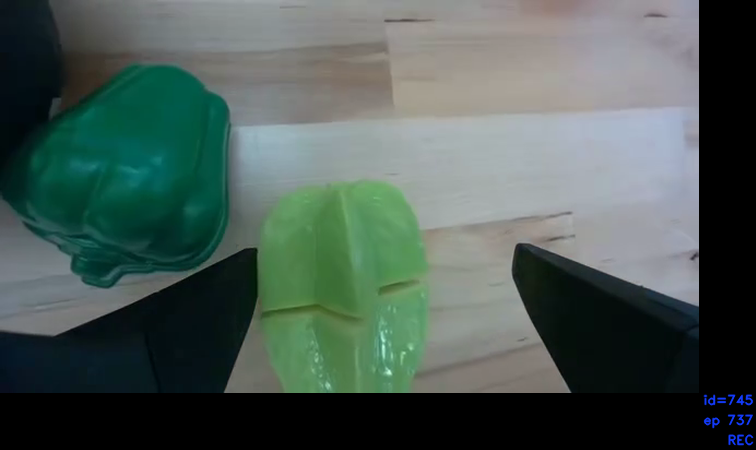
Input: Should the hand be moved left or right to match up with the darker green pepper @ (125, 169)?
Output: Left
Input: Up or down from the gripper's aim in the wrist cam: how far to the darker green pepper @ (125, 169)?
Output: Up: 0.035 metres
